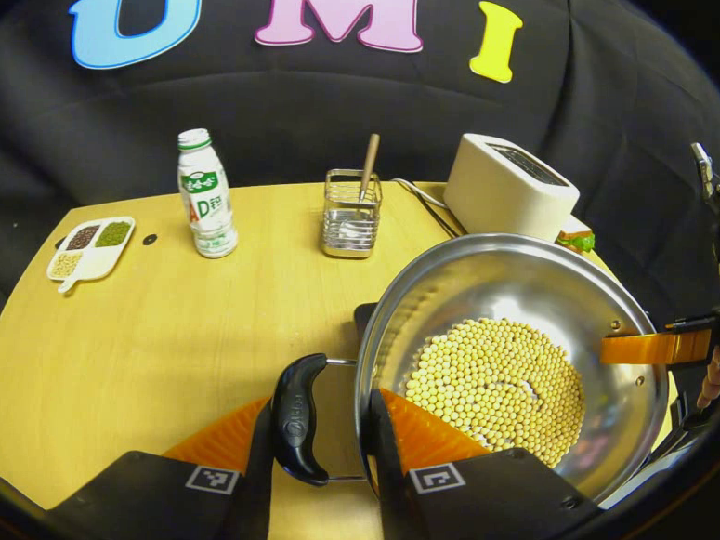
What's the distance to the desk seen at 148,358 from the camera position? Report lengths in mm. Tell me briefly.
The estimated depth of the desk seen at 148,358 from the camera is 260 millimeters.
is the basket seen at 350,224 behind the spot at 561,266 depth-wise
Yes.
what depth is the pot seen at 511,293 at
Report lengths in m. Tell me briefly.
The pot seen at 511,293 has a depth from the camera of 0.244 meters.
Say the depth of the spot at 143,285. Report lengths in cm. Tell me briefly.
In camera coordinates, the spot at 143,285 has a depth of 33.4 centimeters.
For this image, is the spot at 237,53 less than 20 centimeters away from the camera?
No.
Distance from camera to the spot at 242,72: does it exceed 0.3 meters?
Yes.
